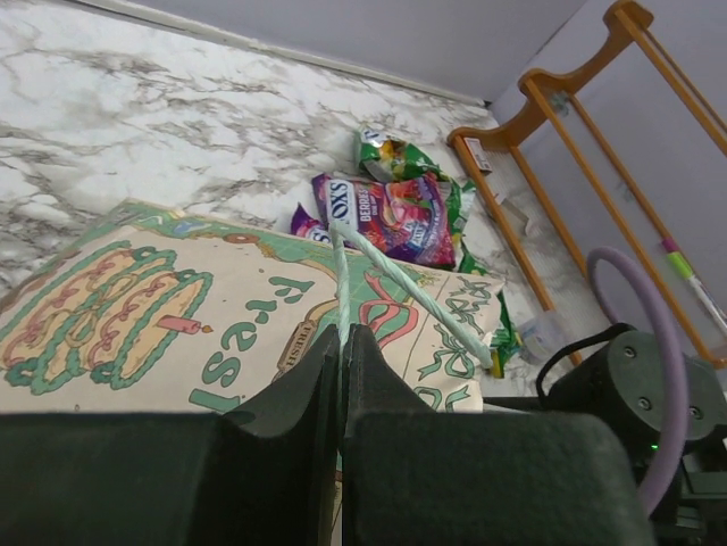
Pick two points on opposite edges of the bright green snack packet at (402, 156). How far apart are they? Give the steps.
Actual size ~ 5.1 cm
Endpoints: (393, 180), (408, 142)
Size in the image = sqrt((408 - 393)**2 + (180 - 142)**2) = 41 px
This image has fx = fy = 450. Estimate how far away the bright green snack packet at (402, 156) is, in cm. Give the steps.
Depth = focal length * actual size / size in the image = 450 * 5.1 / 41 = 56.0 cm
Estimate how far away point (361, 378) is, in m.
0.095
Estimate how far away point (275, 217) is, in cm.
49.5
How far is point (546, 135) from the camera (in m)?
0.837
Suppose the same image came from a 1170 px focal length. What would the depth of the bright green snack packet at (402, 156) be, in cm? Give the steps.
Depth = focal length * actual size / size in the image = 1170 * 5.1 / 41 = 145.5 cm
